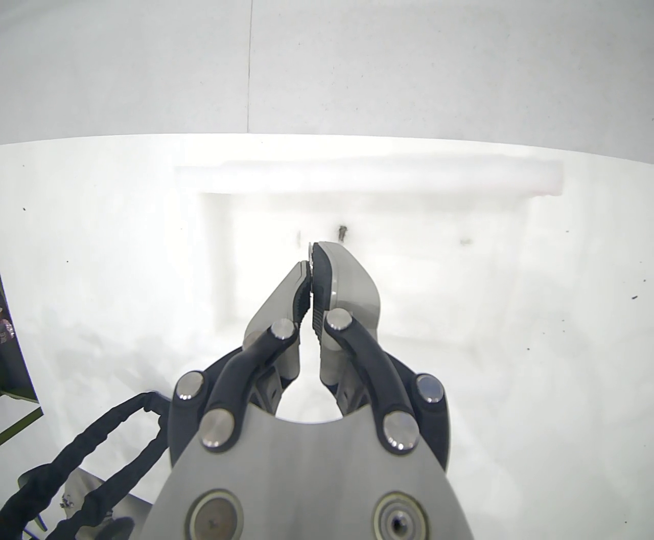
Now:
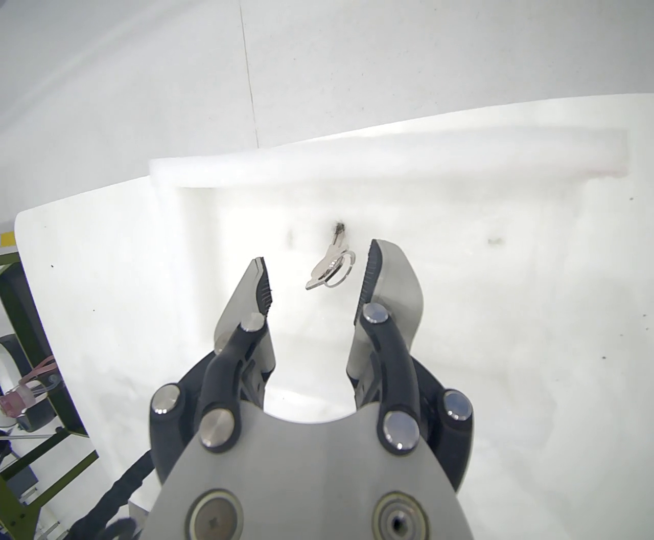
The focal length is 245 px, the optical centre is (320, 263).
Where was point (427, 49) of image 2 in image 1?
[425, 67]
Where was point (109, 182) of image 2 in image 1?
[76, 129]
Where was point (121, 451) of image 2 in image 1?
[74, 411]
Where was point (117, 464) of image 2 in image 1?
[66, 425]
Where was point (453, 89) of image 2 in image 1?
[441, 109]
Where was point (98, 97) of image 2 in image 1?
[80, 36]
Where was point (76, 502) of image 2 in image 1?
out of view
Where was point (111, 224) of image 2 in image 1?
[107, 174]
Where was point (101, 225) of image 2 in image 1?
[95, 174]
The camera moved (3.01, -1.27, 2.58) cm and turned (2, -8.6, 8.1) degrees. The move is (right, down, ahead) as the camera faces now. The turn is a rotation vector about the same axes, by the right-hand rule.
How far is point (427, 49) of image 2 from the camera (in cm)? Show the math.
Match in image 1: (425, 67)
Lens distortion: too large to triangulate
Estimated depth ≈ 59.5 cm
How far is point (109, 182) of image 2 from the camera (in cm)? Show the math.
Match in image 1: (76, 129)
Lens distortion: too large to triangulate
Estimated depth ≈ 101.5 cm
